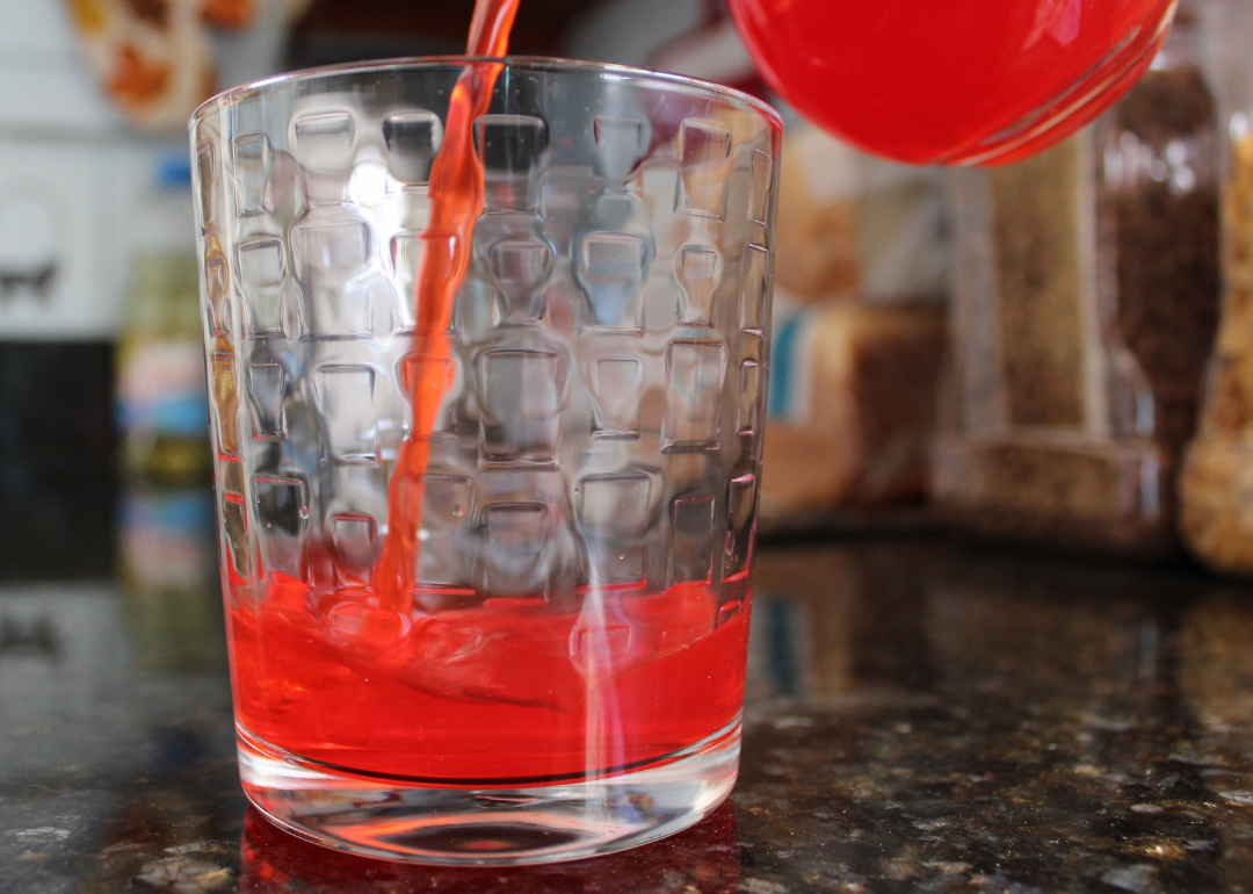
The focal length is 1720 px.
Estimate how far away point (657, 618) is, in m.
0.258
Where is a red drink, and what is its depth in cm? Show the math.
Location: (489, 679)
Opposite edges: (237, 684), (740, 676)
Span in pixels = sqrt((740 - 237)^2 + (684 - 676)^2) = 503 px
True span: about 7.4 cm
Depth = focal length * true span / span in pixels = 1720 * 7.4 / 503 = 25.3 cm
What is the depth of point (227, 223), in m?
0.264
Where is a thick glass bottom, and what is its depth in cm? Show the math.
Location: (490, 808)
Opposite edges: (261, 808), (731, 788)
Span in pixels = sqrt((731 - 261)^2 + (808 - 788)^2) = 470 px
True span: about 6.9 cm
Depth = focal length * true span / span in pixels = 1720 * 6.9 / 470 = 25.3 cm
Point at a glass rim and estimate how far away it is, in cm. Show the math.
Location: (494, 59)
Opposite edges: (208, 99), (780, 114)
Span in pixels = sqrt((780 - 208)^2 + (114 - 99)^2) = 572 px
True span: about 8.4 cm
Depth = focal length * true span / span in pixels = 1720 * 8.4 / 572 = 25.3 cm
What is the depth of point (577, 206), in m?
0.249
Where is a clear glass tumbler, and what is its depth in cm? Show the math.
Location: (518, 466)
Opposite edges: (486, 64), (492, 860)
Span in pixels = sqrt((492 - 486)^2 + (860 - 64)^2) = 796 px
True span: about 11.7 cm
Depth = focal length * true span / span in pixels = 1720 * 11.7 / 796 = 25.3 cm
